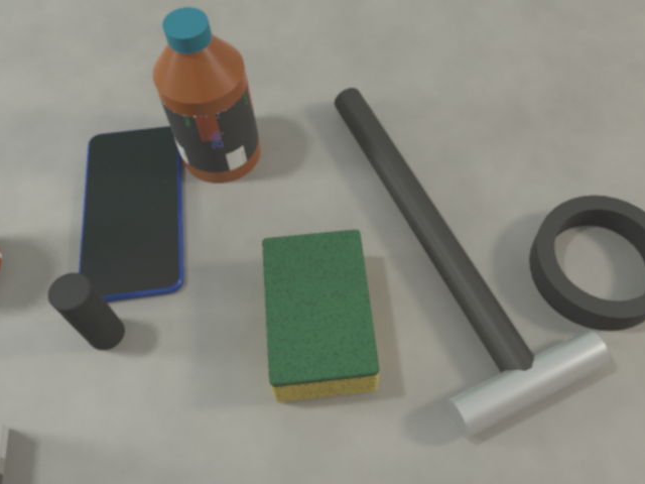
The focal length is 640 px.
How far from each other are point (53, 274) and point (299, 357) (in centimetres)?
20.9

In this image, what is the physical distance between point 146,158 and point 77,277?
0.153 meters

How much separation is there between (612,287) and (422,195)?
157 mm

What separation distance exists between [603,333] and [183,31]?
354mm

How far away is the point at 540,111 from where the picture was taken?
0.551 m

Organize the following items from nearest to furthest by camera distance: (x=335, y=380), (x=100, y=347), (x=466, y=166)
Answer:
(x=335, y=380), (x=100, y=347), (x=466, y=166)

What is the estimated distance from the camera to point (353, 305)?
0.422m

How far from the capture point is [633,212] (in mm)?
467

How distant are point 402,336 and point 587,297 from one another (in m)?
0.131

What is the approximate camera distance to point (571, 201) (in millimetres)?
474

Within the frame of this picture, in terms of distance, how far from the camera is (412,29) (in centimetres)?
60.7

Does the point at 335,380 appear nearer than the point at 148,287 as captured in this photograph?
Yes

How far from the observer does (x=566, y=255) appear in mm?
478

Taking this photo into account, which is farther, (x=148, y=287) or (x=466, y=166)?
(x=466, y=166)

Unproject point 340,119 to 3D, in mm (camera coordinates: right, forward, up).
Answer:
(15, 554, 106)

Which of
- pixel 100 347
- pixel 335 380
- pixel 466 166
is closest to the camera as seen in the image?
pixel 335 380

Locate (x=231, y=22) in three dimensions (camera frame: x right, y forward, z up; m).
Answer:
(-0.087, 0.620, 0.211)

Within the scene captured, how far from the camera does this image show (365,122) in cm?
51.9

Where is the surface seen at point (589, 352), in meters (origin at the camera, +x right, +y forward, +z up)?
(0.176, 0.412, -0.073)

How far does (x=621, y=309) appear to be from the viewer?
0.428m

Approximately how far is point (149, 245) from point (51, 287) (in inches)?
3.76

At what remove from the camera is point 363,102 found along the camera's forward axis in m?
0.532

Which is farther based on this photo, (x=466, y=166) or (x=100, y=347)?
(x=466, y=166)
